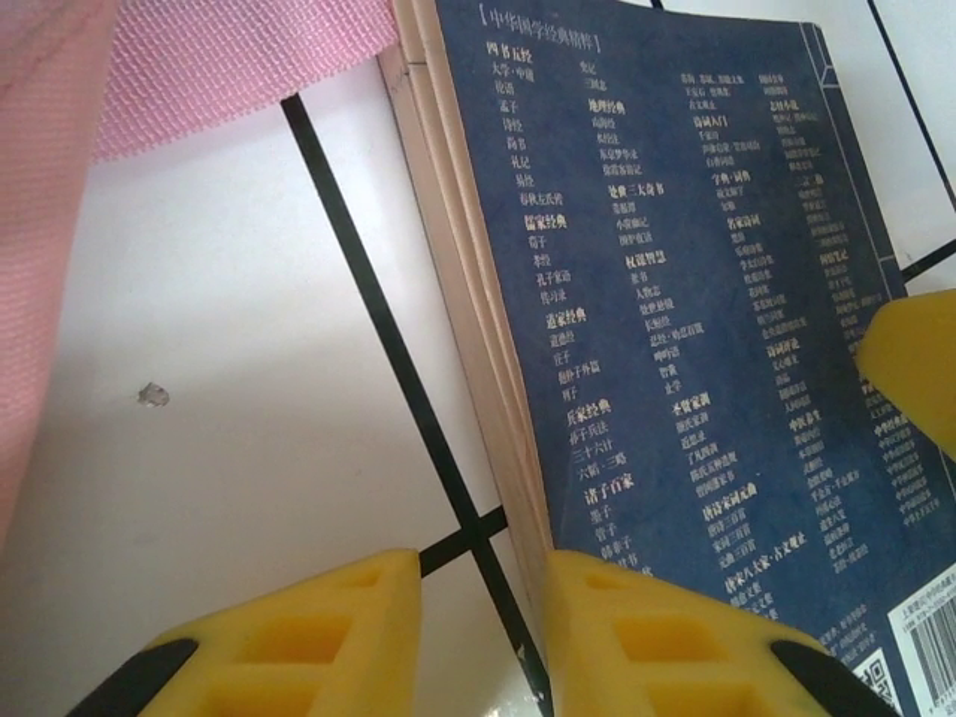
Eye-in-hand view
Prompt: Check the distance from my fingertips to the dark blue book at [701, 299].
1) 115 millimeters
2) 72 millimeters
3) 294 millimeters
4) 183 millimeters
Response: 2) 72 millimeters

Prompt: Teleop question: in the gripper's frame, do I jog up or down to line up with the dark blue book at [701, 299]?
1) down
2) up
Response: 2) up

